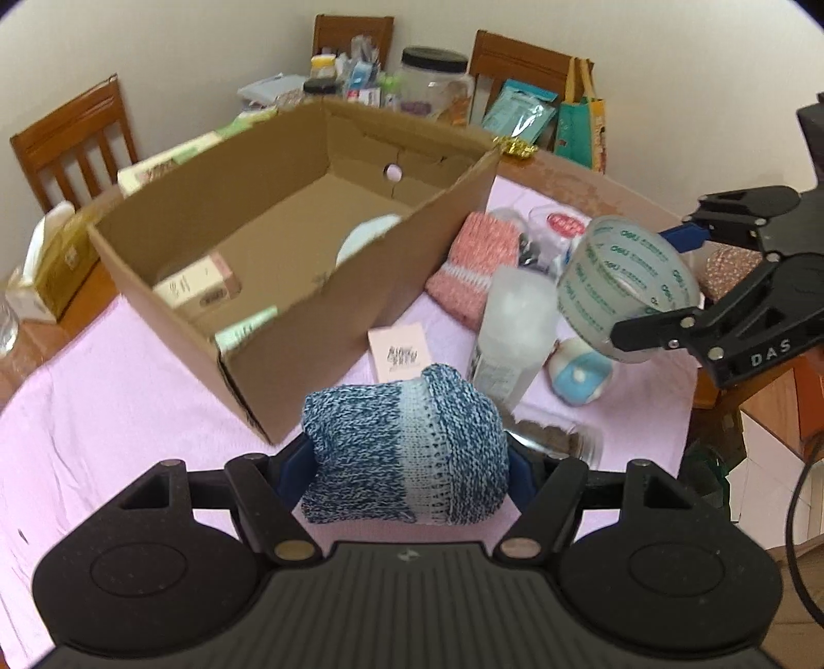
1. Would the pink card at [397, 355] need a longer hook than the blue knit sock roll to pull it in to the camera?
yes
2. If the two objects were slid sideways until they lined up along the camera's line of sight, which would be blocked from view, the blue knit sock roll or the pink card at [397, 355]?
the pink card
